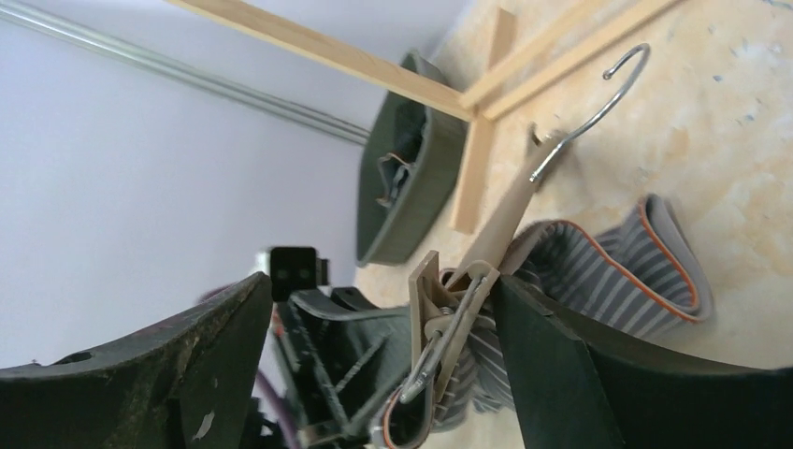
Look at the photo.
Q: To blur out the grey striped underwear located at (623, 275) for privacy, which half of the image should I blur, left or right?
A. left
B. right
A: B. right
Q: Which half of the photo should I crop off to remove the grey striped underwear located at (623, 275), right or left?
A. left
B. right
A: B. right
